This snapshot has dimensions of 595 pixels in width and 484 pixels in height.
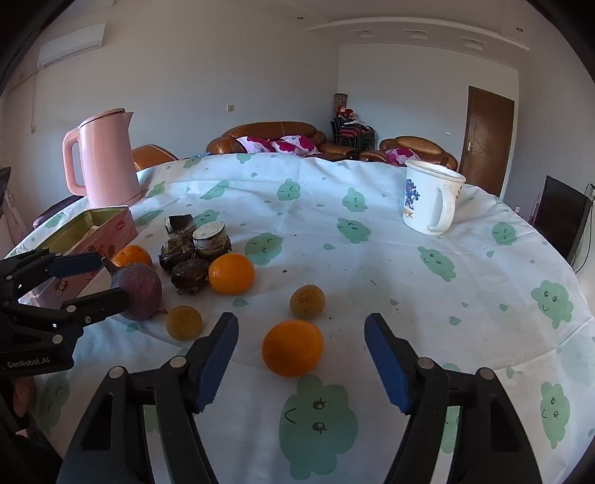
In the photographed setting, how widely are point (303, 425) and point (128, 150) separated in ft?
1.858

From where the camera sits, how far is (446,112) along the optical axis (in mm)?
2733

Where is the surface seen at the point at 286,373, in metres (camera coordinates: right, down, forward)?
(-0.008, 0.069, 0.122)

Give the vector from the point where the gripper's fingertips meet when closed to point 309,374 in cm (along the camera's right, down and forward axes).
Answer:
(0.5, 4.0, 0.5)

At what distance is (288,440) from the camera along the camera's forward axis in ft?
0.316

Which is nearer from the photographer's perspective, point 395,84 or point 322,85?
point 395,84

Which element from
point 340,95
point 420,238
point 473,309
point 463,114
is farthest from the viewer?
point 340,95

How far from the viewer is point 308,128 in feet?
10.686

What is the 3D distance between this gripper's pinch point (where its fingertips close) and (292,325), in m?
0.011

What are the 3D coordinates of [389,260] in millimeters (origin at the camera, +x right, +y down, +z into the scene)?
(99, 5, 241)

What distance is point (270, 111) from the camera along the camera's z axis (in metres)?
2.908

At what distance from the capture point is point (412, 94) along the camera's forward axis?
2.928 m

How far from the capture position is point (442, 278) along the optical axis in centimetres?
21.6

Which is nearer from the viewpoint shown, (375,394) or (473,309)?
(375,394)

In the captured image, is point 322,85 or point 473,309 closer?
point 473,309

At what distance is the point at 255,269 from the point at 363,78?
15.728 feet

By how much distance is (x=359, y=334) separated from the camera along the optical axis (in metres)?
0.161

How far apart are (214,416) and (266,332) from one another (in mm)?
74

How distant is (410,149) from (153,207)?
3.733m

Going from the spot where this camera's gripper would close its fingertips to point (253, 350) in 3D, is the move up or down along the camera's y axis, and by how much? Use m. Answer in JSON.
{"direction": "down", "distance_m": 0.029}

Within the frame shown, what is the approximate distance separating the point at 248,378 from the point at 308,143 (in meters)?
3.262

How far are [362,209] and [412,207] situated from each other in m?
0.091

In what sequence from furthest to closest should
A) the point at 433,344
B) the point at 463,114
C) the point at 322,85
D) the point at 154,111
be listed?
the point at 322,85, the point at 463,114, the point at 154,111, the point at 433,344

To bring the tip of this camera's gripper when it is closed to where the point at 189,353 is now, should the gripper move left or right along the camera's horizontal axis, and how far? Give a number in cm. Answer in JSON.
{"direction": "left", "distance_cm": 4.4}

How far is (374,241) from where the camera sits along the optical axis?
0.275 metres

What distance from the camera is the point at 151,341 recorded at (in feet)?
0.467

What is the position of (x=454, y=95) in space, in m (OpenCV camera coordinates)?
(2.621, -2.730, 2.468)
